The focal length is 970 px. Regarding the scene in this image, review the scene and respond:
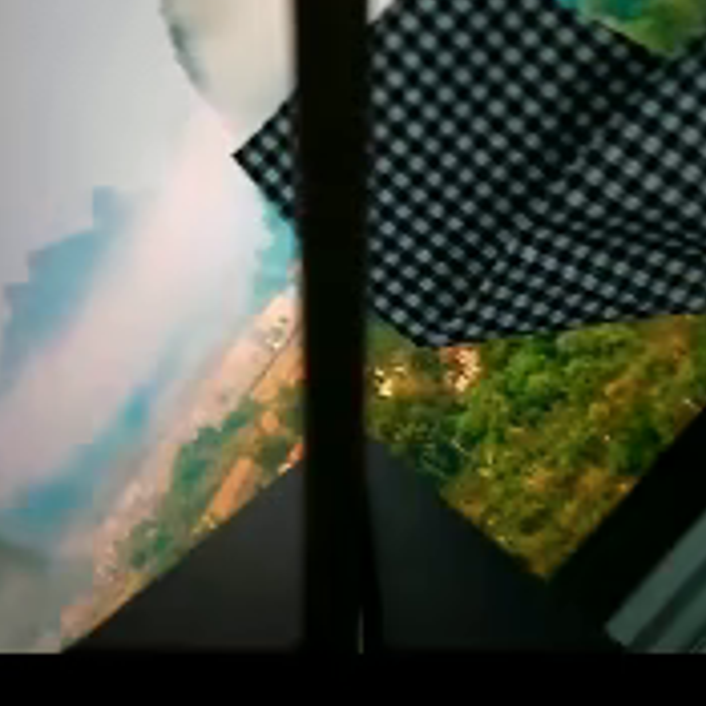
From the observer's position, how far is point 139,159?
44.3 centimetres

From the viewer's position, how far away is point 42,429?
0.48 meters

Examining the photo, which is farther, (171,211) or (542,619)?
(171,211)

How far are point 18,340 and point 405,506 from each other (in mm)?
386

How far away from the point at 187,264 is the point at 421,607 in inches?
14.05

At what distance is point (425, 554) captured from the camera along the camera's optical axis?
0.383ft

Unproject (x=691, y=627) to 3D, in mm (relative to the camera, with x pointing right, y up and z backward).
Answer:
(152, -124, -445)

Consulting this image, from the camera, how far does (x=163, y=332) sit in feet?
1.50

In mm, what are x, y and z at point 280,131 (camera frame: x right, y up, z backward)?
(-31, 94, -408)

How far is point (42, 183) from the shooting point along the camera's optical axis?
0.45m

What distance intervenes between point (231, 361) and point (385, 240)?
0.10 metres

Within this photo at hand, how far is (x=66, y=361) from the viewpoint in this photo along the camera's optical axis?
471 mm

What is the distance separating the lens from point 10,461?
48.9 cm

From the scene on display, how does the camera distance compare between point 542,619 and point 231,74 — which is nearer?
point 542,619

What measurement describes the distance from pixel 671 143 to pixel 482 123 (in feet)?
0.25

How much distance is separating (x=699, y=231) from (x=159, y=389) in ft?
0.83

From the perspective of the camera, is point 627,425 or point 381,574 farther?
point 627,425

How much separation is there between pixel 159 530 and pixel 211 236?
149 mm

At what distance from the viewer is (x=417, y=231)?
1.352 feet

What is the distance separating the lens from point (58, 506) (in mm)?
487

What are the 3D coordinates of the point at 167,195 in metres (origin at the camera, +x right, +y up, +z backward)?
(-0.086, 0.073, -0.444)
